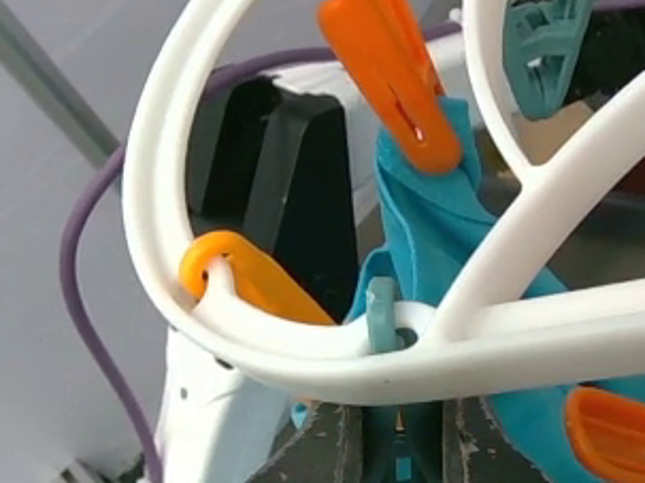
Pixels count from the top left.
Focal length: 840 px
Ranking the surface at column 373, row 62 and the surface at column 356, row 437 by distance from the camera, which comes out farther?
the surface at column 373, row 62
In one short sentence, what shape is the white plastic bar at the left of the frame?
It bends round in a smooth, rounded curve.
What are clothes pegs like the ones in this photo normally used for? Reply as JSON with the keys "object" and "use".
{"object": "clothes peg", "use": "holding laundry in place while it dries"}
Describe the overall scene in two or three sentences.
A white plastic hanging frame with curved bars fills much of the close-up view, with orange and teal clips around it. Blue fabric hangs behind the frame, and a purple cord runs along the left side. Dark objects and a grey surface are in the background.
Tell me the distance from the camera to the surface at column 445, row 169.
around 211 millimeters
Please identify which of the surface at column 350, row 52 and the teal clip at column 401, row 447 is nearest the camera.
the teal clip at column 401, row 447
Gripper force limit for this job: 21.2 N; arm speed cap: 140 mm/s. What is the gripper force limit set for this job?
21.2 N
